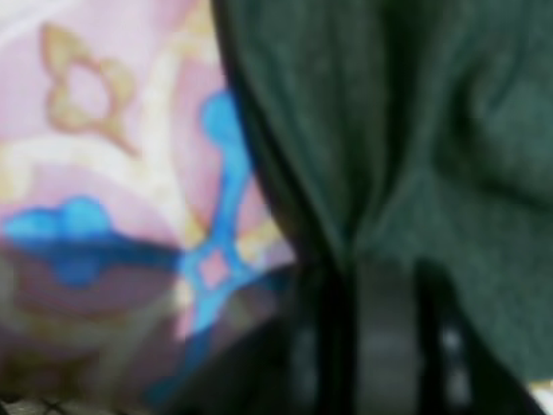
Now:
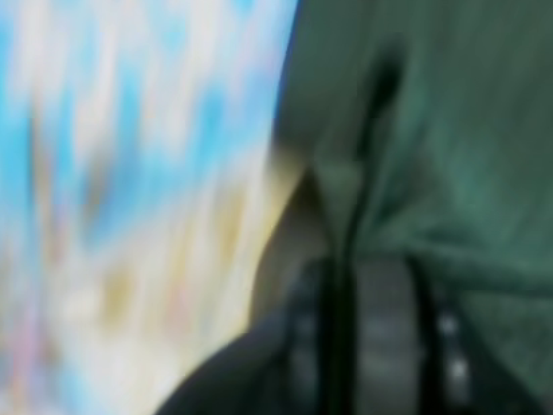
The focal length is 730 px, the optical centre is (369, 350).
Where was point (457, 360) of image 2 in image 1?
on the gripper
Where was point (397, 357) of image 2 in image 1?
moved
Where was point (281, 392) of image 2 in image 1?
on the gripper
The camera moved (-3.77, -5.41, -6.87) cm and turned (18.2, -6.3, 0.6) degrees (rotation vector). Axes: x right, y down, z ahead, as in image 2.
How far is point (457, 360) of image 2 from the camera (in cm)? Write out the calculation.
Same point in image 1: it moves with the camera, so can't triangulate
Depth ≈ 9.2 cm
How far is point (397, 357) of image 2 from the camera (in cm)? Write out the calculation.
Same point in image 1: it moved, so can't triangulate
Depth ≈ 9.4 cm
